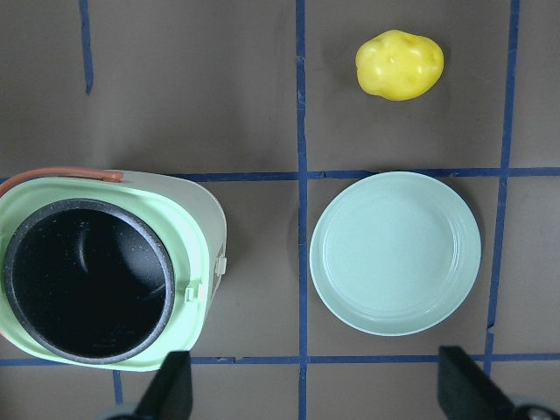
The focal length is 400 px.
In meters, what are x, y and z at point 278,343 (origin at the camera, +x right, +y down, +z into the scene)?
(-0.009, 0.175, 0.520)

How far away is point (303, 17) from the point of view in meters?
0.449

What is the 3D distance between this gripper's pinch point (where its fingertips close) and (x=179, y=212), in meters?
0.199

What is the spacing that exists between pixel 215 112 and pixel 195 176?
79 mm

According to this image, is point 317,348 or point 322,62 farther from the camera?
point 317,348

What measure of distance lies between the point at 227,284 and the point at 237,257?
3.8 centimetres

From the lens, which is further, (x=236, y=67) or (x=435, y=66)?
(x=236, y=67)

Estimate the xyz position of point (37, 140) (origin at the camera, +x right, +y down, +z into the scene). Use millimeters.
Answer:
(-295, -80, 479)

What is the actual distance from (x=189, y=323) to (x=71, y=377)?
319 millimetres

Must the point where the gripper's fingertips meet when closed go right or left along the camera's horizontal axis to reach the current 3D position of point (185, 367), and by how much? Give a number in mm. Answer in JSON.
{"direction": "left", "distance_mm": 45}

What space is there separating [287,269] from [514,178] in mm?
291

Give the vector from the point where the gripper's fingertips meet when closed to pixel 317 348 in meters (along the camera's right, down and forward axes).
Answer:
(0.030, 0.122, 0.361)

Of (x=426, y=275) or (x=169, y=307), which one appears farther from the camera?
(x=426, y=275)

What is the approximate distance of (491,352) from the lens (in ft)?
1.696

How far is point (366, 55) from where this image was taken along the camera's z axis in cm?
41.7

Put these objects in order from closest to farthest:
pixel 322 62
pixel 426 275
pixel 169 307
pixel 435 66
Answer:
pixel 169 307 < pixel 435 66 < pixel 322 62 < pixel 426 275

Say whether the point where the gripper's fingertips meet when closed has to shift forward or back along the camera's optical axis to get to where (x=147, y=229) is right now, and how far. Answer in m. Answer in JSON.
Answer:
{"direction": "forward", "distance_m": 0.147}

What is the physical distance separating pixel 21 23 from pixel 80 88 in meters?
0.096

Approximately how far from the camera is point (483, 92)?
18.08 inches

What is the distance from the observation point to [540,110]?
0.461 meters

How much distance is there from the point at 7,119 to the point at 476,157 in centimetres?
55.4

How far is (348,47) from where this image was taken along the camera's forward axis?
453 mm

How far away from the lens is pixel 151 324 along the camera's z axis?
1.119 feet

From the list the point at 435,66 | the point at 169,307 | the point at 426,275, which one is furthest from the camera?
the point at 426,275

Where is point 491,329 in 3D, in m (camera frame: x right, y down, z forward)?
(0.261, 0.155, 0.511)

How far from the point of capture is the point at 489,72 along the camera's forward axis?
0.455 meters

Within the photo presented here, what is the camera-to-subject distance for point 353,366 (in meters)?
0.524
